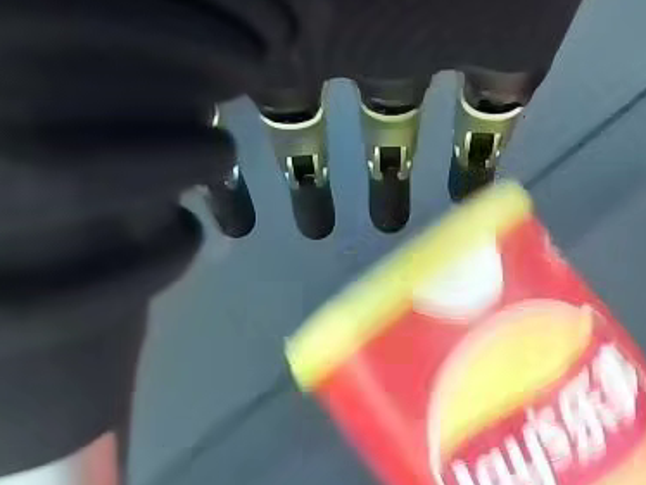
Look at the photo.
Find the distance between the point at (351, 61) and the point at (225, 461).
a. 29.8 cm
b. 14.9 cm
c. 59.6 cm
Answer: a
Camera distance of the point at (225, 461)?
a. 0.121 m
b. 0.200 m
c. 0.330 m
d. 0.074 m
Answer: c
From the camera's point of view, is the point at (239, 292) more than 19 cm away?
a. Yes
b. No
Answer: a
